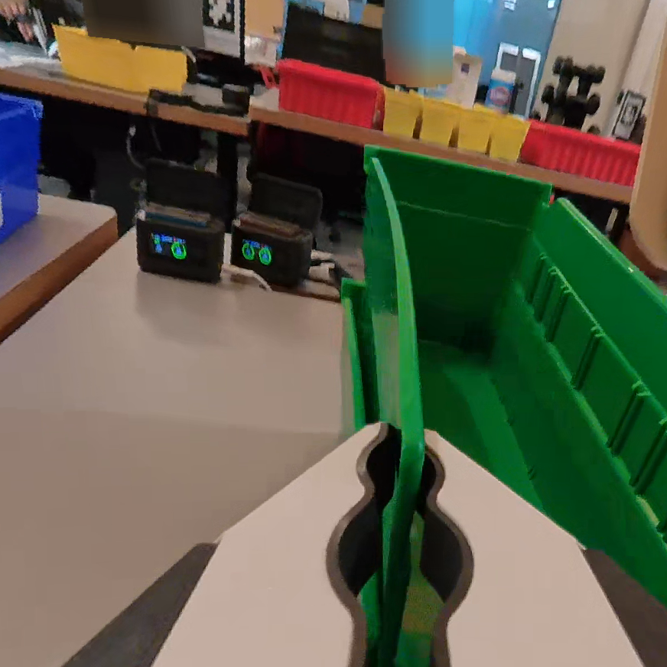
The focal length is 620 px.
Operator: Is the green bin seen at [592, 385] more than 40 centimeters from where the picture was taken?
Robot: no
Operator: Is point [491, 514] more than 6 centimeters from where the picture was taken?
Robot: yes
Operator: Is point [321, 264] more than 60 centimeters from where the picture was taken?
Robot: yes
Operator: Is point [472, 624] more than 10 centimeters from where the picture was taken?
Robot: no
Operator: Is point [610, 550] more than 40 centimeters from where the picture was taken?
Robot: no
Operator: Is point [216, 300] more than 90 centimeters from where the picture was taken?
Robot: no
